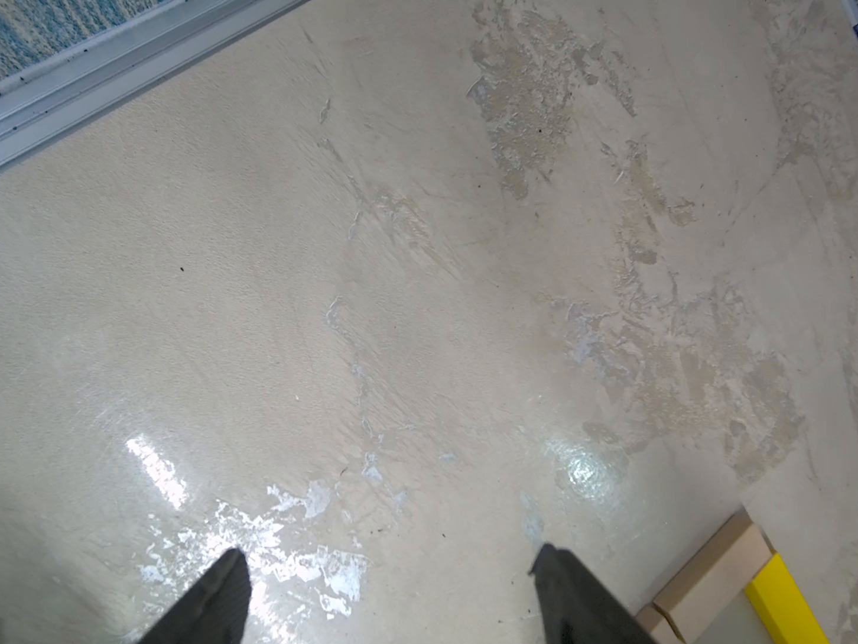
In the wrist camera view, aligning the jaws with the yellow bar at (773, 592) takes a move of 10.4 inches right and 7.4 inches down.
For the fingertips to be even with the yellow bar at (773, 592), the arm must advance 4.6 inches.
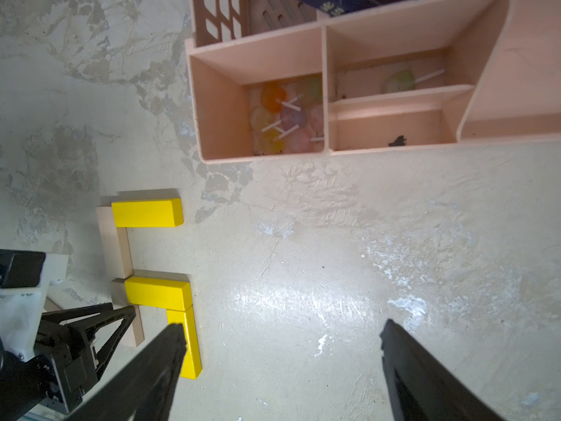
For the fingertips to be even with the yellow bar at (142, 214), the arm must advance 7.3 inches.
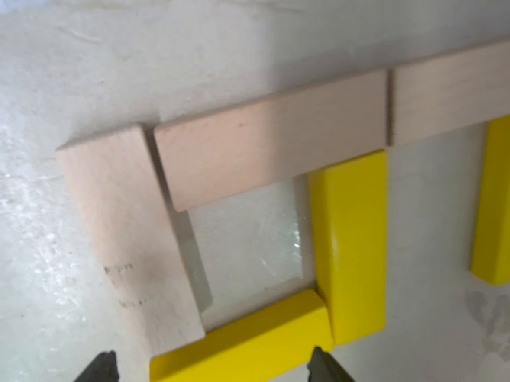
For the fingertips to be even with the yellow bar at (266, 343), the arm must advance 1.5 inches.
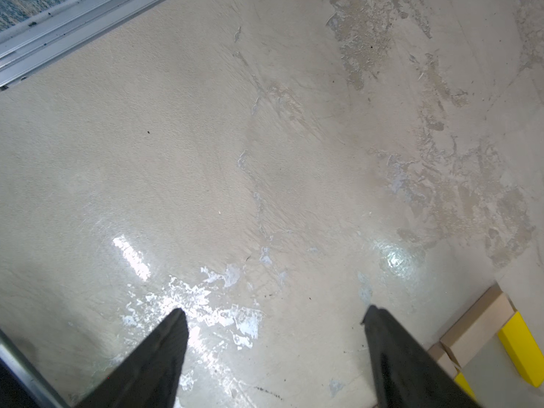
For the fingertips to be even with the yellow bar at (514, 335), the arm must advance 4.6 inches.
